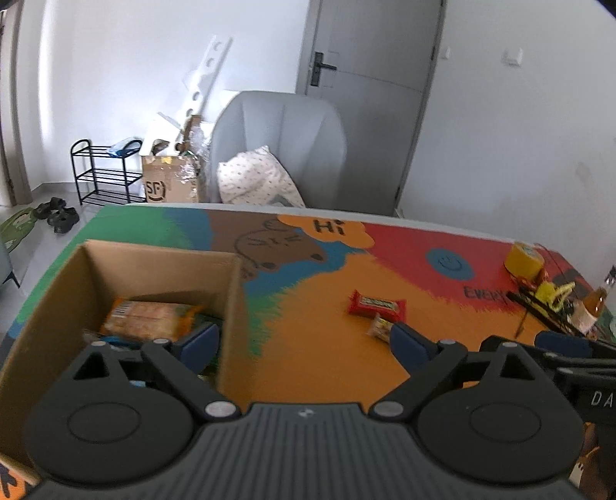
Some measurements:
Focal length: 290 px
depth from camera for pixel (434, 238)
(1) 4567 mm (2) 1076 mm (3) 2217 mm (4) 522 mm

(4)

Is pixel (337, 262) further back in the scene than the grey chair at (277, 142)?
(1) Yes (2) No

(2)

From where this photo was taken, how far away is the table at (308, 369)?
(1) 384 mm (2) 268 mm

(2)

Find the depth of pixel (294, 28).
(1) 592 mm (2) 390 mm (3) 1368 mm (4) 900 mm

(3)

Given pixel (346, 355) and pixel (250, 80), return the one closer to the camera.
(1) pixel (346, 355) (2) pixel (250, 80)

(1)

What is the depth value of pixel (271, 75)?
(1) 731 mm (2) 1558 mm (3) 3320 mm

(2)

